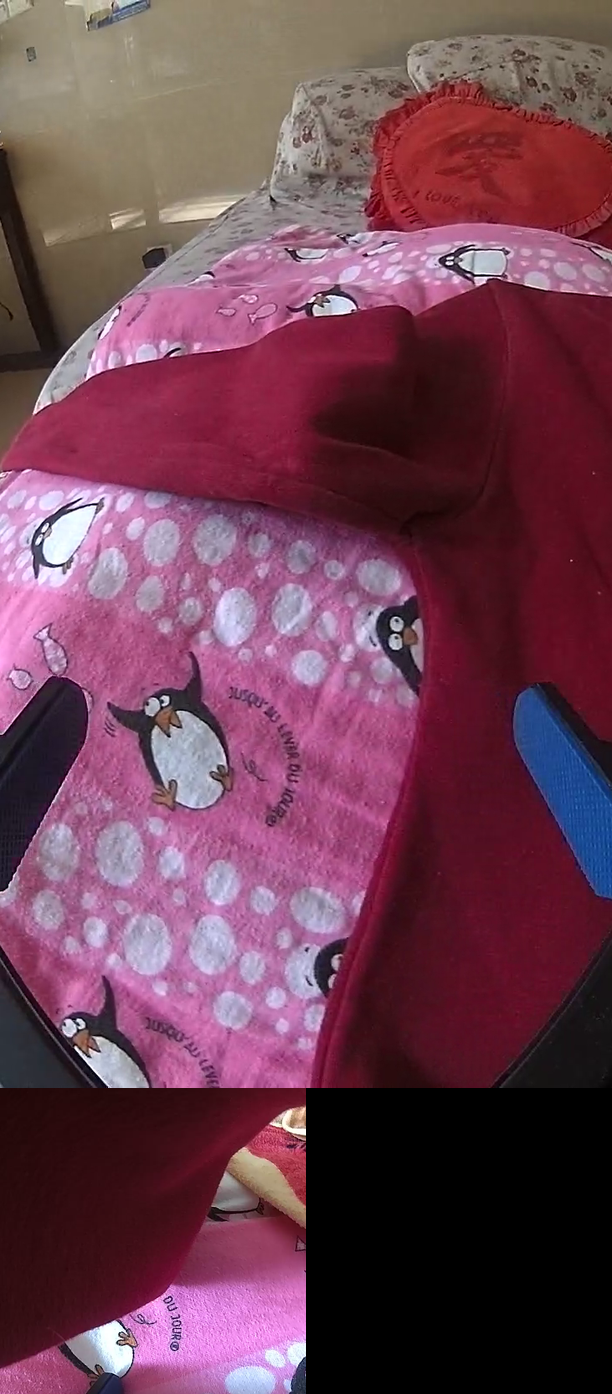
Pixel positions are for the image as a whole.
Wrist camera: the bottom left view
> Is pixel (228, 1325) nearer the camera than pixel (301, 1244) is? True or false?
true
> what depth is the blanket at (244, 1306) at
4.5 inches
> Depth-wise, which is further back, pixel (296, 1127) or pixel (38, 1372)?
pixel (296, 1127)
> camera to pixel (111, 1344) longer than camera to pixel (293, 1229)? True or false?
false
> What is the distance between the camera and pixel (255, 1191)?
5.7 inches
